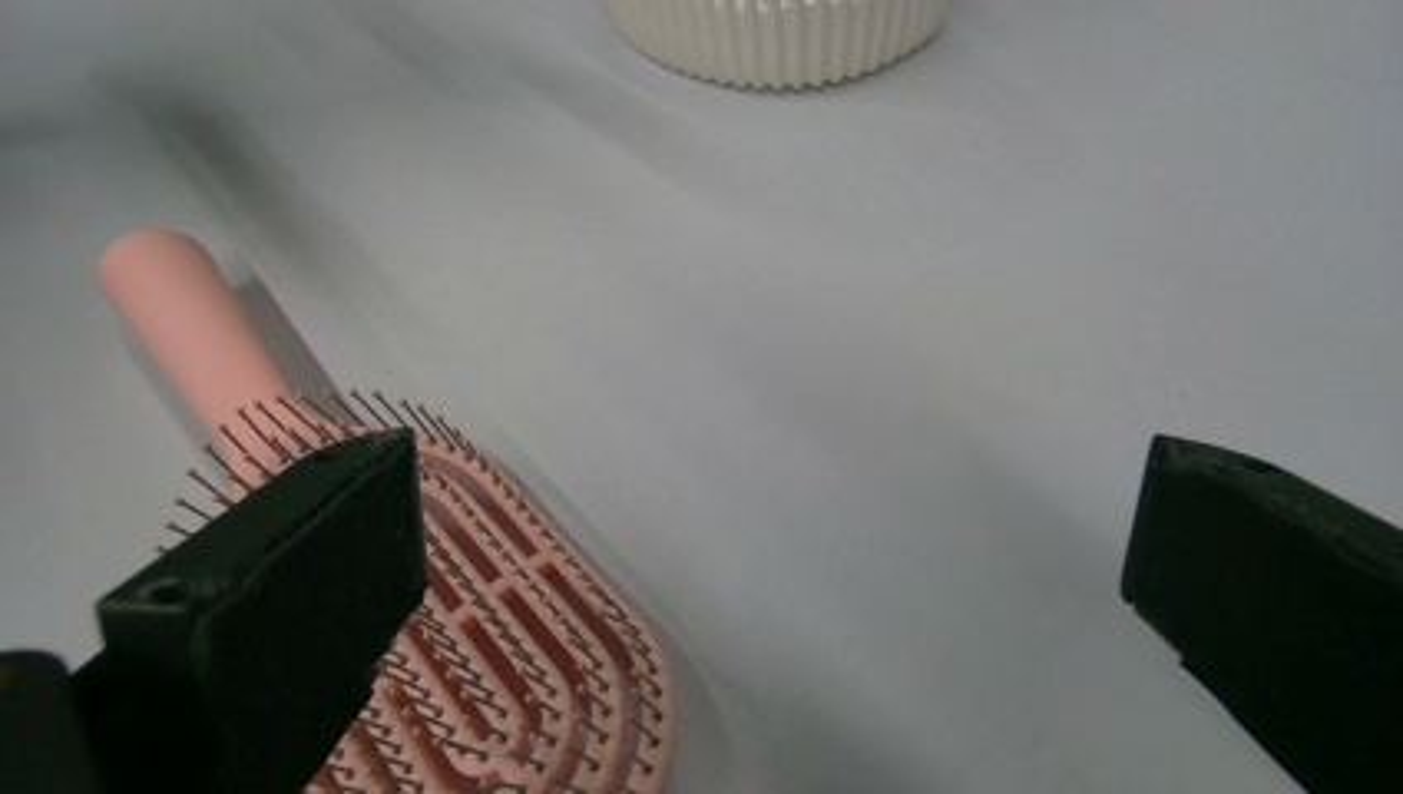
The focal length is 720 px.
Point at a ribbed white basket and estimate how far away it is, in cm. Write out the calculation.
Pixel: (739, 41)
Edge pixels: (633, 44), (918, 44)
Apparent span = 918 - 633 = 285 px
Real span ≈ 10.7 cm
Distance from the camera = focal length × real span / apparent span = 720 × 10.7 / 285 = 27.0 cm
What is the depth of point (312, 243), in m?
0.246
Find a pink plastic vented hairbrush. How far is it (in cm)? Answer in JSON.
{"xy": [524, 686], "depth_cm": 13.9}
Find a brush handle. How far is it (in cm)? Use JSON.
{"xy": [167, 292], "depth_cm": 19.7}
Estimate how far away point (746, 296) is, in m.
0.208
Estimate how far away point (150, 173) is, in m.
0.283
